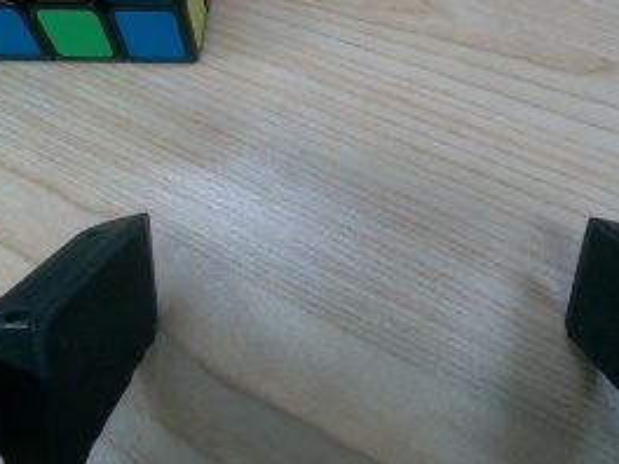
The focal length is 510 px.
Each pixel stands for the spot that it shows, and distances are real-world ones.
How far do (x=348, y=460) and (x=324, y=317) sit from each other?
0.026 metres

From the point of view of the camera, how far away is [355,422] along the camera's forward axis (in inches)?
3.60

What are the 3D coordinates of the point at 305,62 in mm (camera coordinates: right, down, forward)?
(-1, -44, 130)

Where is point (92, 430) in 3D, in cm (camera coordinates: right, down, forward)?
(-2.8, 2.6, 6.7)

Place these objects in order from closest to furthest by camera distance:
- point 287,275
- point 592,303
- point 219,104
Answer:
point 592,303
point 287,275
point 219,104

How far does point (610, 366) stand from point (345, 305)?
0.046 metres

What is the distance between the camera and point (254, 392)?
3.70 inches

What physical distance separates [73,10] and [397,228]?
89mm

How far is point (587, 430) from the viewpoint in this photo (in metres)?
0.091

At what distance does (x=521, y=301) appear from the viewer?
10.1cm

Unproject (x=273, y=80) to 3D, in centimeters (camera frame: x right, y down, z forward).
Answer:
(-0.9, -3.8, 12.8)

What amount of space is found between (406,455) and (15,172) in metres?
0.103

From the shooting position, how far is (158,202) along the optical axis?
0.368ft

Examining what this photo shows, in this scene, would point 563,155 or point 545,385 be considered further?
point 563,155

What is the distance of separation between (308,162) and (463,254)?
1.56 inches

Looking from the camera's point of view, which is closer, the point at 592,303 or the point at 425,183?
the point at 592,303

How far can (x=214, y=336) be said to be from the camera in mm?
99

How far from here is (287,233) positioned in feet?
0.356

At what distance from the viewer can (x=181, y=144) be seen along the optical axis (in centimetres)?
11.9

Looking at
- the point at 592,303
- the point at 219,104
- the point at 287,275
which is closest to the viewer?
the point at 592,303

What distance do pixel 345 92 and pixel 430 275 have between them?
5.1cm

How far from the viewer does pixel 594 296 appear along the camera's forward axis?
84 mm
